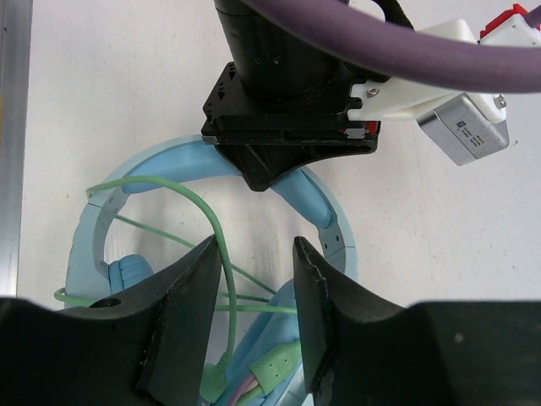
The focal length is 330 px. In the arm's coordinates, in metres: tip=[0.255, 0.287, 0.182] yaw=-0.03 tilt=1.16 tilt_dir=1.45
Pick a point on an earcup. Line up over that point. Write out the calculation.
Earcup: at (130, 270)
Where the gripper would land: (226, 271)
Gap right in the image: about -0.064 m
Gap up in the image: about -0.008 m
Image right, in the arm's axes = (cos(yaw), sin(yaw)) = (cos(-0.03), sin(-0.03)) = (1.000, -0.030)
Image up, in the arm's axes = (-sin(yaw), cos(yaw)) = (0.030, 1.000)
Move = gap right * image right + gap up * image up = -0.064 * (1.000, -0.030) + (-0.008) * (0.030, 1.000) = (-0.064, -0.006) m
Target = tip + move = (0.255, 0.287) + (-0.064, -0.006) = (0.191, 0.281) m
Distance to move = sqrt((-0.064)^2 + (-0.006)^2) = 0.064 m
Lined up to begin with (within 0.02 m)? 0.064 >= 0.02, so no
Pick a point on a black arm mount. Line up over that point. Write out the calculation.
Black arm mount: at (279, 103)
Where the gripper would land: (226, 271)
Gap right in the image: about 0.010 m
Gap up in the image: about 0.074 m
Image right, in the arm's axes = (cos(yaw), sin(yaw)) = (cos(-0.03), sin(-0.03)) = (1.000, -0.030)
Image up, in the arm's axes = (-sin(yaw), cos(yaw)) = (0.030, 1.000)
Move = gap right * image right + gap up * image up = 0.010 * (1.000, -0.030) + 0.074 * (0.030, 1.000) = (0.012, 0.074) m
Target = tip + move = (0.255, 0.287) + (0.012, 0.074) = (0.267, 0.361) m
Distance to move = sqrt(0.012^2 + 0.074^2) = 0.075 m
Lined up to begin with (within 0.02 m)? 0.075 >= 0.02, so no
